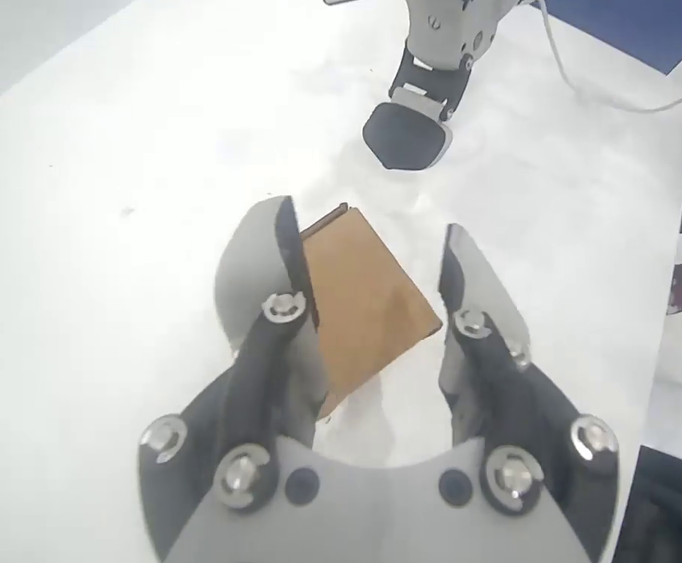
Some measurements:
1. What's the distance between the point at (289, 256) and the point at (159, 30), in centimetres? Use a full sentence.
The real-world distance between the point at (289, 256) and the point at (159, 30) is approximately 38.3 centimetres.
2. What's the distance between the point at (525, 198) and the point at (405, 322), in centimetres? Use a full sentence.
The real-world distance between the point at (525, 198) and the point at (405, 322) is approximately 19.5 centimetres.
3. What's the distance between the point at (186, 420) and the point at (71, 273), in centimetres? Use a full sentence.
The real-world distance between the point at (186, 420) and the point at (71, 273) is approximately 24.9 centimetres.
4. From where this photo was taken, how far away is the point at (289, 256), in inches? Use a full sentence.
From the lens, the point at (289, 256) is about 4.1 inches away.
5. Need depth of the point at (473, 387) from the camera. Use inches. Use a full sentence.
Seen from the camera, the point at (473, 387) lies at a depth of 3.1 inches.
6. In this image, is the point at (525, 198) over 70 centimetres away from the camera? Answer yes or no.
no
